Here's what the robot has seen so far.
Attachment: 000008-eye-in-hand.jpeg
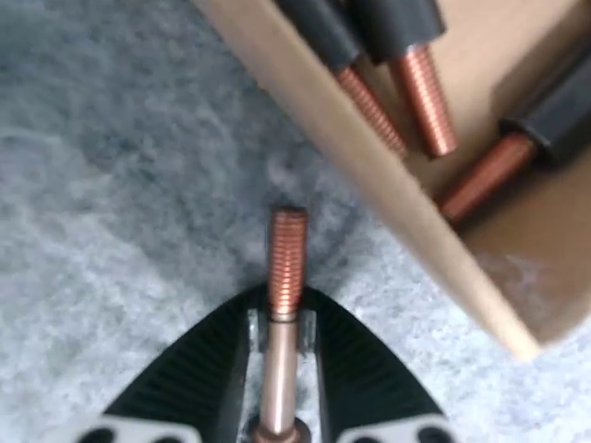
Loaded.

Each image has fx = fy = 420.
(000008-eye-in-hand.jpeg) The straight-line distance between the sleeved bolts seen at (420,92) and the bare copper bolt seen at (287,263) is 6 centimetres.
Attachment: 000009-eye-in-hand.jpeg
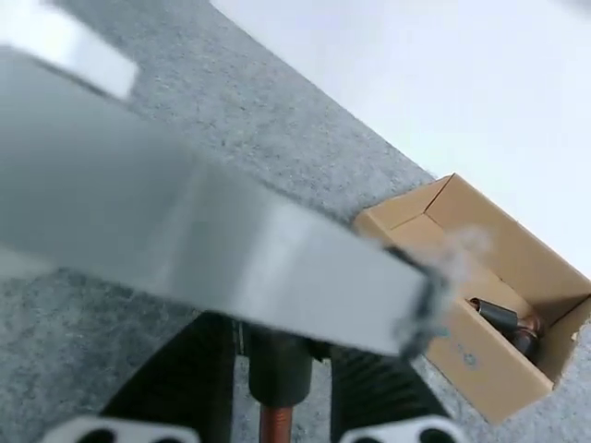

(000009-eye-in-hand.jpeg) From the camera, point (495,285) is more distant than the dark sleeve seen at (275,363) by 26 centimetres.
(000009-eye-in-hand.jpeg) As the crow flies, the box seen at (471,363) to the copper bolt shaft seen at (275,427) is 18 centimetres.
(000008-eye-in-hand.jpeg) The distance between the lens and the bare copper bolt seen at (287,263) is 12 centimetres.
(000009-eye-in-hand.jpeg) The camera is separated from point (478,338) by 25 centimetres.
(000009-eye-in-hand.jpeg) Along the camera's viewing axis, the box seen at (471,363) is 26 centimetres out.
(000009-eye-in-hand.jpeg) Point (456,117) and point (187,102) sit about 28 centimetres from each other.
